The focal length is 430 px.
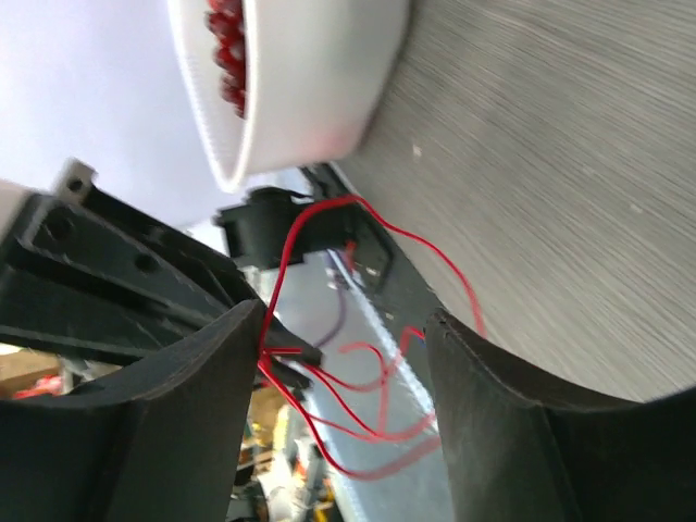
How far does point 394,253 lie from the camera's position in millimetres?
448

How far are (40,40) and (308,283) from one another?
47.4cm

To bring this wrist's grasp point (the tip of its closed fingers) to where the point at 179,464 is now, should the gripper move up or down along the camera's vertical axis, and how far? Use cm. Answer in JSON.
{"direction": "down", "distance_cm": 2.1}

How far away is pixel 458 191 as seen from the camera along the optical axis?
1.124ft

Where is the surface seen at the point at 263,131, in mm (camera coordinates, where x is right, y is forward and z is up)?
(-72, 355, 108)

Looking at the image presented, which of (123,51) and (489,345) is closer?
(489,345)

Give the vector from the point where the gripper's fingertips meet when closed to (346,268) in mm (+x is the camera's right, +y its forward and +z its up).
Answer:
(-2, 407, 8)

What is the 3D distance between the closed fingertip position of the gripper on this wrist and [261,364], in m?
0.044

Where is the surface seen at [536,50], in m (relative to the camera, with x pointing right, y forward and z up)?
(0.113, 0.256, 0.127)

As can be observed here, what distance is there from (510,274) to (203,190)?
1.966 feet

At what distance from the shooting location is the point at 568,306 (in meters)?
0.270

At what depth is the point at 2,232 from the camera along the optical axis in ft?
0.523

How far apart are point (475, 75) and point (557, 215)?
0.386 feet

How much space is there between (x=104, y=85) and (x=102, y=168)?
12.5cm

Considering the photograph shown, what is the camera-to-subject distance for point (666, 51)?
0.645 ft

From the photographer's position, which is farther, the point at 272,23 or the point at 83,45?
the point at 83,45

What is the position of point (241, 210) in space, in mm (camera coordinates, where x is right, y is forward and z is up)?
(-112, 443, 52)

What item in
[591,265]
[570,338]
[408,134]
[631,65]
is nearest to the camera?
[631,65]

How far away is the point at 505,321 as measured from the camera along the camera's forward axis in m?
0.324

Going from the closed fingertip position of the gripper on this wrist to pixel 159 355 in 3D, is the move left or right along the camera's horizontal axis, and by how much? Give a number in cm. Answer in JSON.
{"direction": "left", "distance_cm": 4.0}

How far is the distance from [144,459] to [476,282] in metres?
0.310

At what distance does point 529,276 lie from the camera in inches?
11.61

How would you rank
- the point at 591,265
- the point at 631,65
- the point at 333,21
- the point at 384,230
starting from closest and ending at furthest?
the point at 631,65 < the point at 591,265 < the point at 333,21 < the point at 384,230

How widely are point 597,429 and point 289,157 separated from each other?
1.282 feet

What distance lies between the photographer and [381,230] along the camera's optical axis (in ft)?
1.530

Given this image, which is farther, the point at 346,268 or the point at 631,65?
the point at 346,268

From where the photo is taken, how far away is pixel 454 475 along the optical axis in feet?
0.358
